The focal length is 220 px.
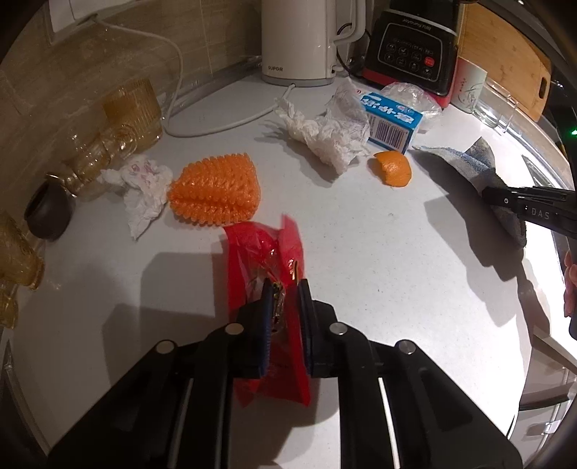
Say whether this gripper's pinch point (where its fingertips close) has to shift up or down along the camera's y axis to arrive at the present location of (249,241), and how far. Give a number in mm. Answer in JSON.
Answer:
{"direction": "up", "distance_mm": 31}

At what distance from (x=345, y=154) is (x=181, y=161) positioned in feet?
0.578

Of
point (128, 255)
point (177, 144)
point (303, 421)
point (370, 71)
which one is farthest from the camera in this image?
point (370, 71)

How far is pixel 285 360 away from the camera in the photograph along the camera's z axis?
0.111m

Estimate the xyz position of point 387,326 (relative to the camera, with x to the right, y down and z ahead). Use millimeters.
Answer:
(67, 60, 127)

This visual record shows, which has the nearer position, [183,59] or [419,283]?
[419,283]

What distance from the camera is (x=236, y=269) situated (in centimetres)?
13.3

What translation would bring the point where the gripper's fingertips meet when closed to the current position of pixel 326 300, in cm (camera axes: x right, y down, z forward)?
(2.8, 0.8, 0.8)

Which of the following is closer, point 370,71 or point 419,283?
point 419,283

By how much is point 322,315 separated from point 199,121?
0.305 m

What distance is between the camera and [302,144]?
23.0cm

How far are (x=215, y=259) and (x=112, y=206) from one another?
0.155m

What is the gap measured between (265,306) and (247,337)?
20 millimetres

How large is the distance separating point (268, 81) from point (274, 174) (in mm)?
277

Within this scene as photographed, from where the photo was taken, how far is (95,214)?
0.188 meters

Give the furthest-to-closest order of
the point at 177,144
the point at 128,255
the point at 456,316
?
the point at 177,144
the point at 128,255
the point at 456,316

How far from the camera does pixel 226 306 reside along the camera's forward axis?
0.454ft

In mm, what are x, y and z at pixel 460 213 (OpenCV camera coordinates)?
(182, -22, 177)

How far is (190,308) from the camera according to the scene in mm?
137

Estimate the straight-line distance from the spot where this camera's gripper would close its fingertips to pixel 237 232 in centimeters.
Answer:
4.8

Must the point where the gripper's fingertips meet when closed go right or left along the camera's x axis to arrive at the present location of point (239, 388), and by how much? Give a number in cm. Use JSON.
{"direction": "left", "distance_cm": 2.6}

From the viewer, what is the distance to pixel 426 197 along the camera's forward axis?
0.616ft

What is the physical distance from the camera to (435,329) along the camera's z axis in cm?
12.2

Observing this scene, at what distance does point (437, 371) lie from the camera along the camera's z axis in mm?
51

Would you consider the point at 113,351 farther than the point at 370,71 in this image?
No

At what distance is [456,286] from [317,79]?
0.382 meters

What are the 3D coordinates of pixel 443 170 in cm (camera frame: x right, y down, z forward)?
(19.3, -7.9, 21.3)
